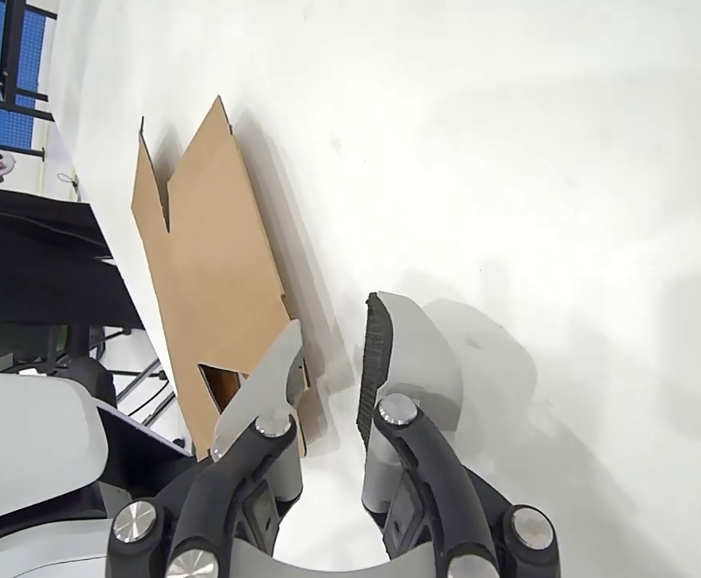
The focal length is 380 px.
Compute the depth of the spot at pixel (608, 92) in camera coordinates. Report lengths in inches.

Around 3.5 inches.

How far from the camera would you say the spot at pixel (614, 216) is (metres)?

I'd say 0.087 metres.

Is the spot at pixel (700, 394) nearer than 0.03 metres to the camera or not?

no

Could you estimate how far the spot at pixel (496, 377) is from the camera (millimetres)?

Around 107 millimetres.

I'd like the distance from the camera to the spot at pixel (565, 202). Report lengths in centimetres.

Depth: 9.5 centimetres.

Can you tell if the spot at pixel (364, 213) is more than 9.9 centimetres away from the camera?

yes

